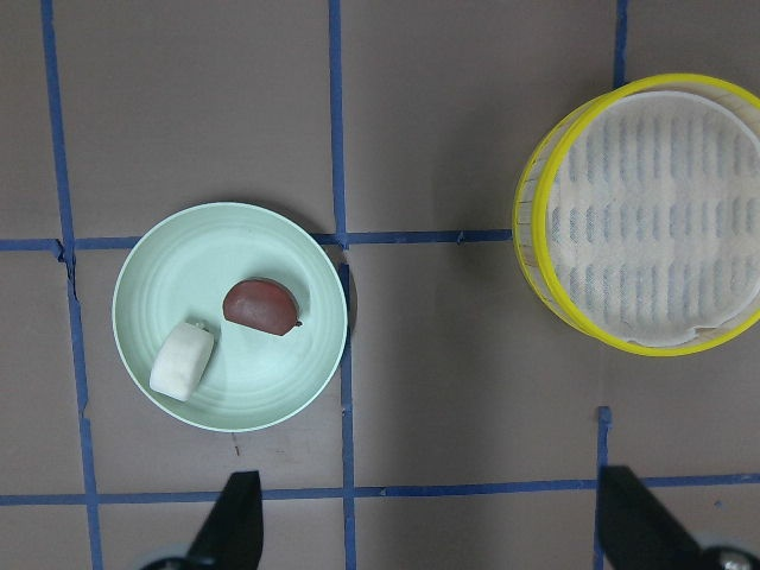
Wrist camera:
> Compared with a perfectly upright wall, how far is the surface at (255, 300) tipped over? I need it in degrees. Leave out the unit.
80
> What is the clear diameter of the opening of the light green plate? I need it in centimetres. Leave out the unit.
19
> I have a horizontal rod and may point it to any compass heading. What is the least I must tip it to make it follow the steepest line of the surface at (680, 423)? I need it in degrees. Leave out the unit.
0
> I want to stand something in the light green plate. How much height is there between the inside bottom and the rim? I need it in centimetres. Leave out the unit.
2
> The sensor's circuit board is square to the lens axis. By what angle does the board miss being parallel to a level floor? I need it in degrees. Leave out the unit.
7
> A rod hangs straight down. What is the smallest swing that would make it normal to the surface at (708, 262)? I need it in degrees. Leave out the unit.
1
